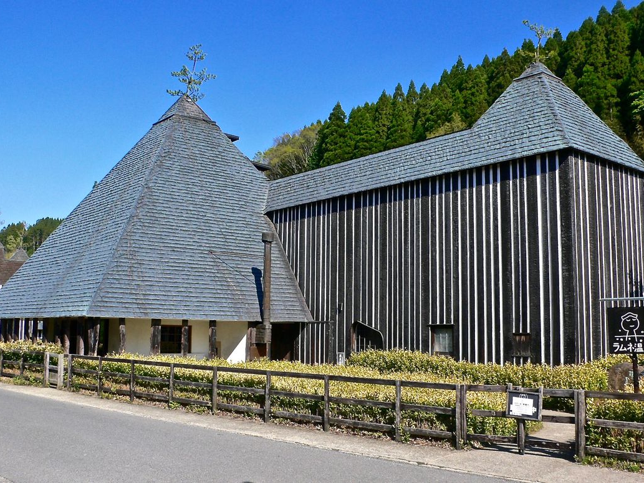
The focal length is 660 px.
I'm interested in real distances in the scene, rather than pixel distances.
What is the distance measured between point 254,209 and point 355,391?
15685 mm

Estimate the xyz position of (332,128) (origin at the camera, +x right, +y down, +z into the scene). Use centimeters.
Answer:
(97, -1027, 5994)

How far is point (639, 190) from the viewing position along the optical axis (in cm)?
1928

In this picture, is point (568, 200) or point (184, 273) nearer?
point (568, 200)

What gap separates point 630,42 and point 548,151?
40.5m

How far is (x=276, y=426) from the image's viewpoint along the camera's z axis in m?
12.3

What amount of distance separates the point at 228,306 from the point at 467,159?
9.22 meters

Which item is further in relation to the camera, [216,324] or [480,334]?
[216,324]

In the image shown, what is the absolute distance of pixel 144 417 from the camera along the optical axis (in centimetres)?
1360

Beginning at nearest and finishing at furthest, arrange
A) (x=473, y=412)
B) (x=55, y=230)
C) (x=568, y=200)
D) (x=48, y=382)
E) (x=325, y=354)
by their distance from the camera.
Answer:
(x=473, y=412) < (x=568, y=200) < (x=48, y=382) < (x=325, y=354) < (x=55, y=230)

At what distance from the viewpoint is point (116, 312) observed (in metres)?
19.8

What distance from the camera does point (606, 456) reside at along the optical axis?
8.67 metres

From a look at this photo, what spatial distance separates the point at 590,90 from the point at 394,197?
29.7 m

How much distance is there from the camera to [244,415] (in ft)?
44.0

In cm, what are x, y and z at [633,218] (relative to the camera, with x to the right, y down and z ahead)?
(902, -67, 1882)

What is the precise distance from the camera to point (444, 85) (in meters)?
60.8

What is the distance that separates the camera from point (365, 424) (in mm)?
11022

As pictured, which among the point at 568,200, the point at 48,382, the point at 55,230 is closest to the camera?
the point at 568,200

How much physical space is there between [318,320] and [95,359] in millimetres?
8334

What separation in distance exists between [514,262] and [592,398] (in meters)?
7.82

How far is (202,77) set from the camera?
3045 cm

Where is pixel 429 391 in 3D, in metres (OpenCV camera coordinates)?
(1.96, 2.74, 11.98)
